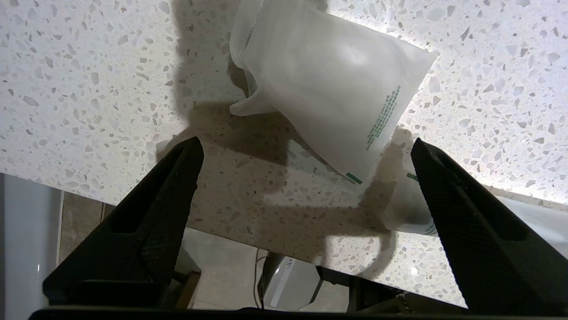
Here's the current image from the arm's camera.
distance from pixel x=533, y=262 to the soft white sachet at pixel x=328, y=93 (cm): 8.0
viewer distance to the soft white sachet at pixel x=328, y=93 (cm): 11.4
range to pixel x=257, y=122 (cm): 14.3
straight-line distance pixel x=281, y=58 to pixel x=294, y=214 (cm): 8.6
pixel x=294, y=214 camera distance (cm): 15.9
